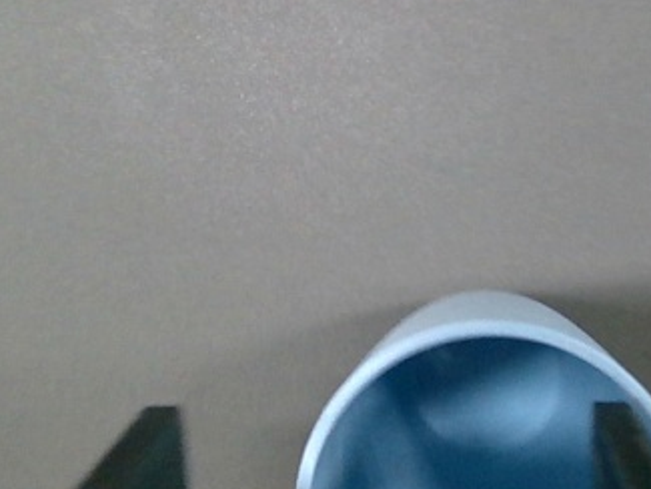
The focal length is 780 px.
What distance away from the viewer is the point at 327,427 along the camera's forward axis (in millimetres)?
165

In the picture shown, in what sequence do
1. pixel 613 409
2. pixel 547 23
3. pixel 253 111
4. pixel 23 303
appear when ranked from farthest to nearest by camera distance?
pixel 23 303
pixel 253 111
pixel 547 23
pixel 613 409

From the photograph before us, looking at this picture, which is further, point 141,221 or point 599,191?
point 141,221

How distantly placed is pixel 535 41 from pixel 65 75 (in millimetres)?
159

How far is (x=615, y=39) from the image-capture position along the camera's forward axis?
0.784 ft

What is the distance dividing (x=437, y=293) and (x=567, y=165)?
0.060m

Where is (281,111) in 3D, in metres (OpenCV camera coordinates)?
(-0.014, -0.045, 0.261)

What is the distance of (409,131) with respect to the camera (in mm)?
254

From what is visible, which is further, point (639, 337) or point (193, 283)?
point (193, 283)

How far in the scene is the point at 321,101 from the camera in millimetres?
259

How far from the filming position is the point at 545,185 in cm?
24.8

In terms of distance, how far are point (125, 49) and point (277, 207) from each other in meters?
0.075

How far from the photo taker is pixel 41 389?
0.935 feet

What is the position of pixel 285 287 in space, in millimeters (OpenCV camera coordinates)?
(-12, 14, 266)

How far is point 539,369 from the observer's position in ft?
0.757

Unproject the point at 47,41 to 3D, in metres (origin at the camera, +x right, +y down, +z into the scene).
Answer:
(-0.094, -0.070, 0.274)

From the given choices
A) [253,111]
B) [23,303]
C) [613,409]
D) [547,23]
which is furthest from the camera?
[23,303]

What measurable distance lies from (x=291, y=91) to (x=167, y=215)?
5.9 cm

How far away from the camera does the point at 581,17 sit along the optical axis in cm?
24.0

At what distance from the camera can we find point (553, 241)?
249mm

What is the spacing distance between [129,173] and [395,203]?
0.298 feet

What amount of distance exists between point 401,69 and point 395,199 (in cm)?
4.3
